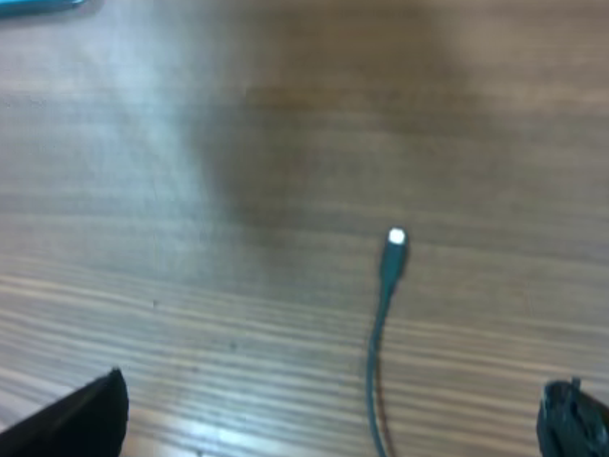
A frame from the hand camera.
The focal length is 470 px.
The spot at x=138, y=424 is further than the spot at x=522, y=94 by how much?
(A) 0.12 meters
(B) 0.06 meters
(C) 0.04 meters
(D) 0.09 meters
Answer: D
Give me the direct distance from the spot at x=138, y=424 to the spot at x=478, y=323.
(A) 0.25 meters
(B) 0.12 meters
Answer: A
depth from camera for the spot at x=314, y=127
(A) 0.45 meters
(B) 0.19 meters
(C) 0.29 meters
(D) 0.70 meters
Answer: C
Please tell me the depth of the spot at x=478, y=323 as seen from the camera.
(A) 0.17 meters
(B) 0.27 meters
(C) 0.11 meters
Answer: B
Depth reading at the spot at x=554, y=32?
(A) 0.53 meters
(B) 0.12 meters
(C) 0.25 meters
(D) 1.11 meters
Answer: C
What is the Euclidean distance between the spot at x=314, y=127 and the spot at x=439, y=313?
(A) 0.64 meters
(B) 0.30 meters
(C) 0.14 meters
(D) 1.38 meters
Answer: C
